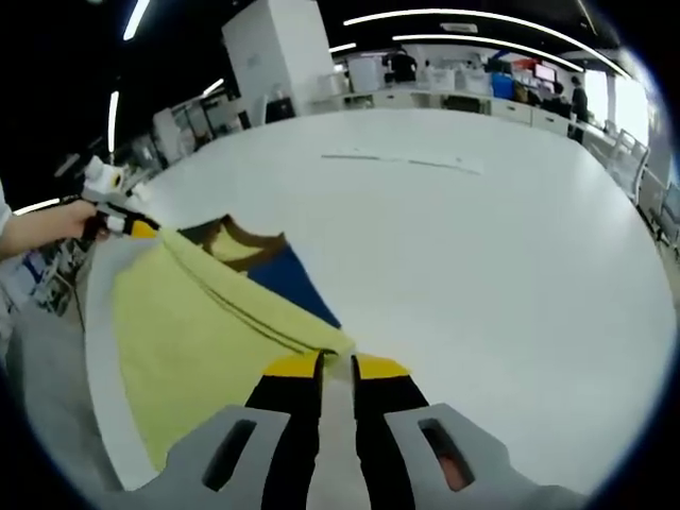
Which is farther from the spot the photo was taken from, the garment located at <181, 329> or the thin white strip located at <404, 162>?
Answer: The more distant is the thin white strip.
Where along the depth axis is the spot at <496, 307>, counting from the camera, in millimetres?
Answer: Roughly 128 millimetres.
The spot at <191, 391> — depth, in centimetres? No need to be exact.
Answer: About 12 centimetres from the camera.
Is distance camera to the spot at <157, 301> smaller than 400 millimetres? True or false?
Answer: true
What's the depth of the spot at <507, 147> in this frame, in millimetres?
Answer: Roughly 334 millimetres.
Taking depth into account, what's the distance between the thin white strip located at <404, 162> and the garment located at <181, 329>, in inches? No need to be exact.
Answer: Somewhere around 15 inches.
